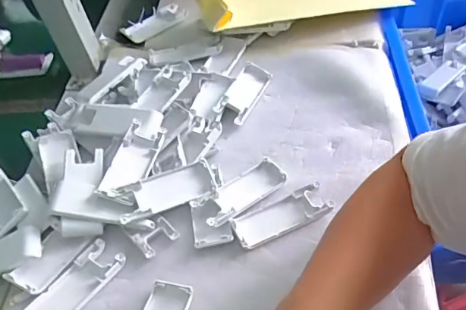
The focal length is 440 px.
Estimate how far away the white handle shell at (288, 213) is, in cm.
46.1
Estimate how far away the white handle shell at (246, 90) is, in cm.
57.7
